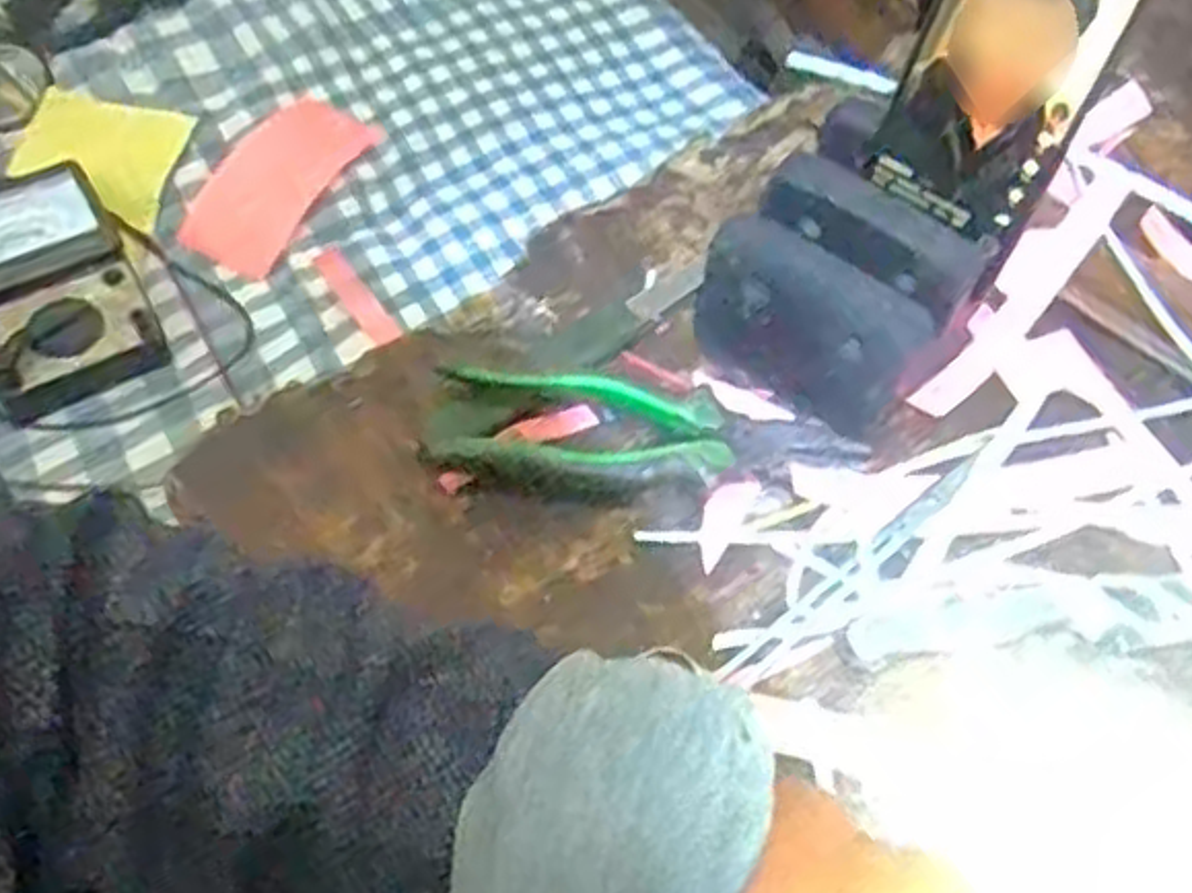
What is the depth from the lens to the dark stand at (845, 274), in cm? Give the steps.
Edge pixels: (722, 227), (947, 356)
True size parallel to the image plane ≈ 12.1 cm
Apparent size = √((947 − 722)² + (356 − 227)²) = 259 px
Focal length ≈ 1200 px
Depth = focal length × true size ÷ apparent size = 1200 × 12.1 ÷ 259 = 56.1 cm
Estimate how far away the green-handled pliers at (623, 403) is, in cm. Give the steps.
Edge pixels: (429, 425), (865, 445)
True size parallel to the image plane ≈ 19.5 cm
Apparent size = √((865 − 429)² + (445 − 425)²) = 436 px
Depth = focal length × true size ÷ apparent size = 1200 × 19.5 ÷ 436 = 53.7 cm
